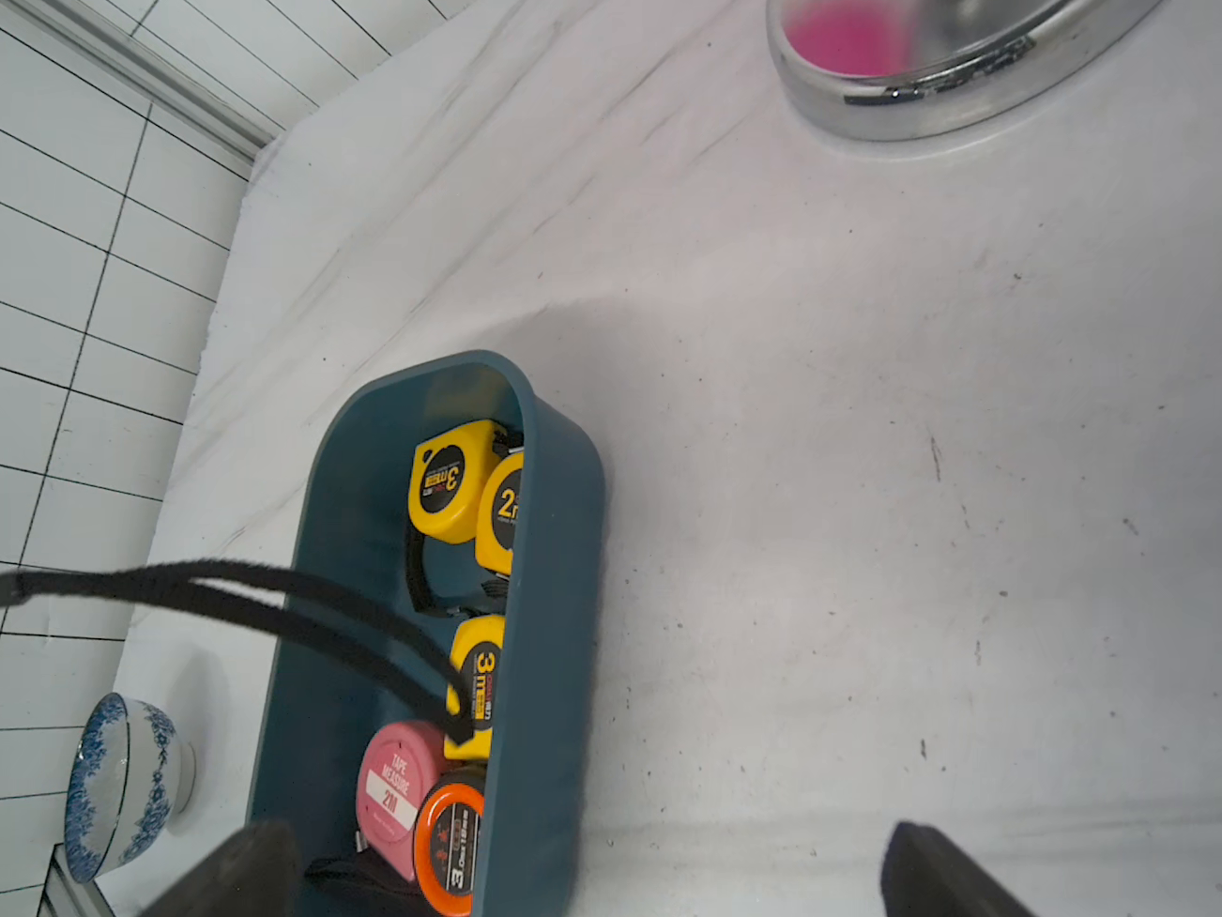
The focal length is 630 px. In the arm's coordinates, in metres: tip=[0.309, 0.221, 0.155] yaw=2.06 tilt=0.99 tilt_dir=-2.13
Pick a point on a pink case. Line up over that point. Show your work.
Pink case: at (402, 764)
Where the gripper would land: (859, 804)
Gap right in the image ≈ -0.202 m
Gap up in the image ≈ 0.006 m
Image right, in the arm's axes = (cos(yaw), sin(yaw)) = (cos(2.06), sin(2.06)) = (-0.470, 0.883)
Image up, in the arm's axes = (-sin(yaw), cos(yaw)) = (-0.883, -0.470)
Move = gap right · image right + gap up · image up = -0.202 · (-0.470, 0.883) + 0.006 · (-0.883, -0.470) = (0.090, -0.181) m
New position = tip + move = (0.309, 0.221) + (0.090, -0.181) = (0.399, 0.040) m
Distance to move = √(0.090² + (-0.181)²) = 0.202 m
Already lined up (within 0.02 m)? 0.202 ≥ 0.02, so no
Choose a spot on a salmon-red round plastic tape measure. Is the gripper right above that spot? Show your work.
Salmon-red round plastic tape measure: at (446, 846)
Where the gripper would land: (859, 804)
Gap right in the image ≈ -0.151 m
Gap up in the image ≈ -0.020 m
Image right, in the arm's axes = (cos(yaw), sin(yaw)) = (cos(2.06), sin(2.06)) = (-0.470, 0.883)
Image up, in the arm's axes = (-sin(yaw), cos(yaw)) = (-0.883, -0.470)
Move = gap right · image right + gap up · image up = -0.151 · (-0.470, 0.883) + (-0.020) · (-0.883, -0.470) = (0.089, -0.124) m
New position = tip + move = (0.309, 0.221) + (0.089, -0.124) = (0.398, 0.097) m
Distance to move = √(0.089² + (-0.124)²) = 0.153 m
Lined up (within 0.02 m)? 0.153 ≥ 0.02, so no
